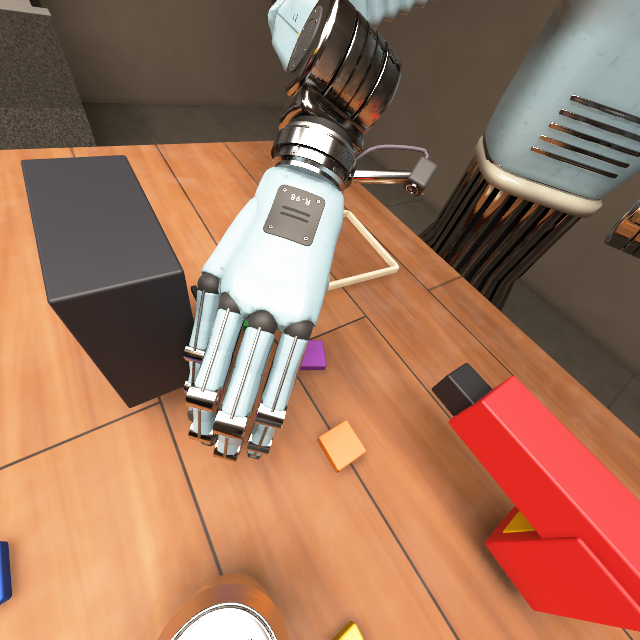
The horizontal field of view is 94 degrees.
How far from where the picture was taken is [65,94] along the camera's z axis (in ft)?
4.42

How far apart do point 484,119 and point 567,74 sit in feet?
6.41

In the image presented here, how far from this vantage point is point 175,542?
0.22m

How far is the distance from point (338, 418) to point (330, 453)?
40mm

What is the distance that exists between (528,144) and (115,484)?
69.1 centimetres

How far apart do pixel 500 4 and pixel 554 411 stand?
2434mm

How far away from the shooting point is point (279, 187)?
8.04 inches

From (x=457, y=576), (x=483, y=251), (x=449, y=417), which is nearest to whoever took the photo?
(x=457, y=576)

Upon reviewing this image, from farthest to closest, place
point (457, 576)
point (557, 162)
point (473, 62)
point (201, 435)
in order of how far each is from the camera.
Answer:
point (473, 62), point (557, 162), point (457, 576), point (201, 435)

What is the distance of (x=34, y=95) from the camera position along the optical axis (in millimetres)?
1300

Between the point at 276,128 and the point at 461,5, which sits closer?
the point at 461,5

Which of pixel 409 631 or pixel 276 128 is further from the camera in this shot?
pixel 276 128

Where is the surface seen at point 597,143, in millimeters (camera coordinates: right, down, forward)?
(423, -269, 451)

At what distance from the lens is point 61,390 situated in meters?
0.27

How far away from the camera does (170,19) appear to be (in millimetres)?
2184

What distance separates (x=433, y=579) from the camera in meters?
0.24

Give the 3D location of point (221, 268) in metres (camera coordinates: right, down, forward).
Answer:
(-0.063, -0.033, 0.190)

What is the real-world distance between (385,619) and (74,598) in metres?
0.21

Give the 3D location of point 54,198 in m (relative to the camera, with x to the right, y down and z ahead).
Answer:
(-0.156, -0.071, 0.174)

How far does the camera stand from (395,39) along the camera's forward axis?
88.56 inches

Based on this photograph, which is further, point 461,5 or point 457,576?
point 461,5

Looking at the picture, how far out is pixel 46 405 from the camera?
25.8cm

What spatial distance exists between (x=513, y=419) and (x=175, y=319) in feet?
0.77
